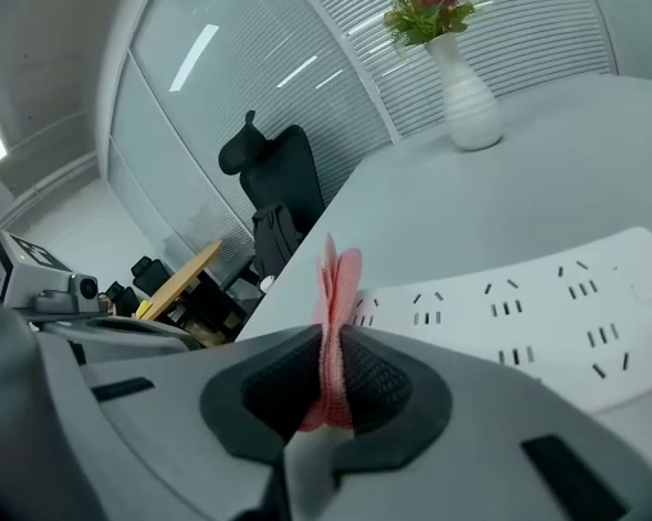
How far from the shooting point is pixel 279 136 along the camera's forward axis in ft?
2.197

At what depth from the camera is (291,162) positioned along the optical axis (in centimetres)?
69.6

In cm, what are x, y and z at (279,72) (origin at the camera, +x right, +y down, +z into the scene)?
(-20.9, -77.7, 57.8)

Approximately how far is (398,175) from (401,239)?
0.231m

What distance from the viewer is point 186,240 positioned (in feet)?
5.879

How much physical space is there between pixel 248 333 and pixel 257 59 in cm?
102.1

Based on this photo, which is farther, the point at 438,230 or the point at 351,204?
the point at 351,204

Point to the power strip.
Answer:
(543, 307)

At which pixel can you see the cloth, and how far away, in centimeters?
(335,326), 10.7 centimeters

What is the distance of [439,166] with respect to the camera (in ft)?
0.956

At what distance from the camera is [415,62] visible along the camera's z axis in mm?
420

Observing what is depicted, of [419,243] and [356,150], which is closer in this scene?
[419,243]

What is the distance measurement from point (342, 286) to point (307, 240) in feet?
0.886

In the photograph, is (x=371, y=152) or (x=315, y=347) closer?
(x=315, y=347)

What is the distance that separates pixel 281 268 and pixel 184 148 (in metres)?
1.103

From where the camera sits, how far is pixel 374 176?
45.4 cm

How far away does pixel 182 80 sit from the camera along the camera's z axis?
668 mm

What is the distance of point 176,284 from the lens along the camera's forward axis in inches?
42.08

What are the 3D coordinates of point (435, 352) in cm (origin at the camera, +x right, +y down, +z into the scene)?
(4.5, 3.9, 7.2)
